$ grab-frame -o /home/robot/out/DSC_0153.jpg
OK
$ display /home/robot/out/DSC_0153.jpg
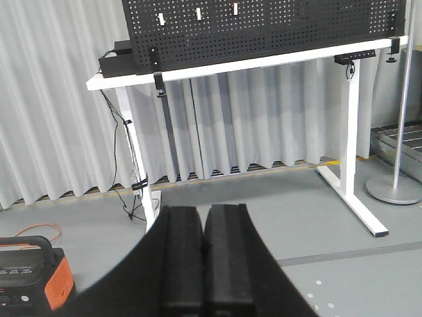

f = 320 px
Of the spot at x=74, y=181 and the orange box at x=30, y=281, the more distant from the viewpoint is the spot at x=74, y=181.
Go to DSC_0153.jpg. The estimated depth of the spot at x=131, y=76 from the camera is 3.8 ft.
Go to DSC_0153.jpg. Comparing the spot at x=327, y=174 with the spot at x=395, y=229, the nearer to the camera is the spot at x=395, y=229.
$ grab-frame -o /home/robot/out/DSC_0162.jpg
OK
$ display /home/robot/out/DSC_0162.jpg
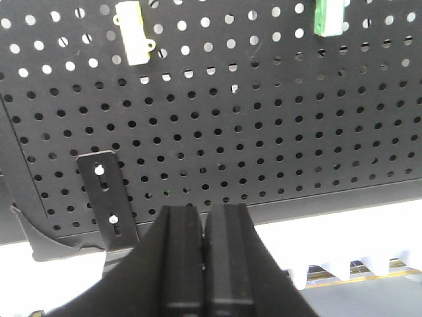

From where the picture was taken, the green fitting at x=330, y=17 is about 0.7 ft away.
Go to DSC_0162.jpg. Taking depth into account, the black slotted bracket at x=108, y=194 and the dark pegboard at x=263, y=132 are 0.4 ft apart.
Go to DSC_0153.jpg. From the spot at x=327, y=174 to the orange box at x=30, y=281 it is 5.3 ft.
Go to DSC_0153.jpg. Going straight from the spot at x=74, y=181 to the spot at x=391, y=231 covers 5.7 ft.
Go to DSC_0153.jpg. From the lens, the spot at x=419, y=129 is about 6.8 ft away.
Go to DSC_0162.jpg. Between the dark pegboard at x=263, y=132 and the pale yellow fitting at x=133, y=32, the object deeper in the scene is the dark pegboard.
